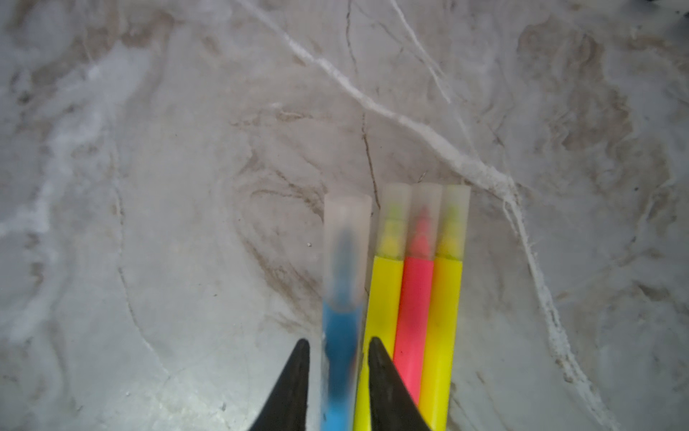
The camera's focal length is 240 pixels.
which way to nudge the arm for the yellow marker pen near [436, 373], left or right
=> right
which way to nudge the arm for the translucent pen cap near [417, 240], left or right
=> right
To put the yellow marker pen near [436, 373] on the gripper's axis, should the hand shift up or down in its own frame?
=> down
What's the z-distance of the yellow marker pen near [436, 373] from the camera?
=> 12.0cm
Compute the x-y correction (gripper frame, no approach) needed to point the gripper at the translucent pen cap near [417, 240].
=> right: 4.1cm / up: 2.1cm
